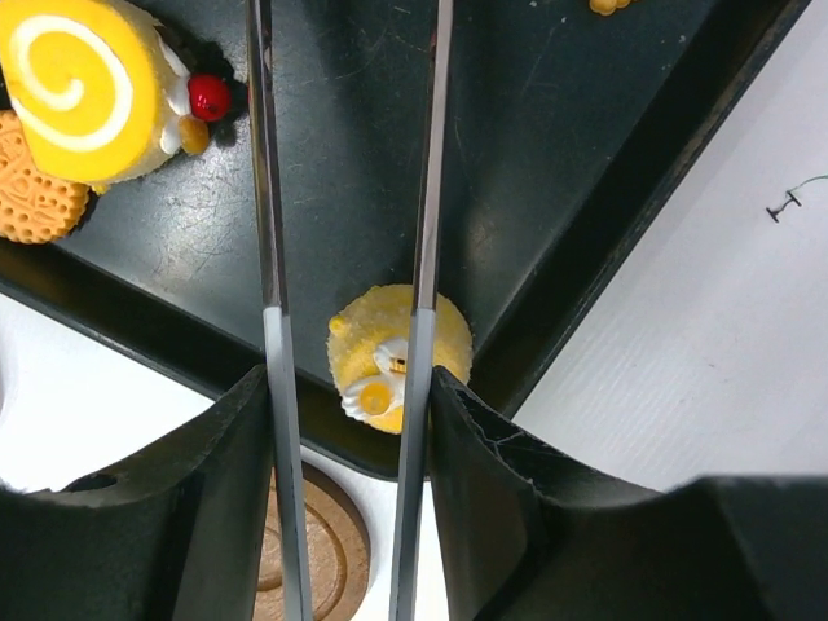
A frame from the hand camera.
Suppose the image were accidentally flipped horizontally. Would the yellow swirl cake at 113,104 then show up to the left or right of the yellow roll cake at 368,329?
right
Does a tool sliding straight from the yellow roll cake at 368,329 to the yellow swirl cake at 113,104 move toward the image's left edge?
yes
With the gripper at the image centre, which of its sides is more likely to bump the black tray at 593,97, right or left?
right
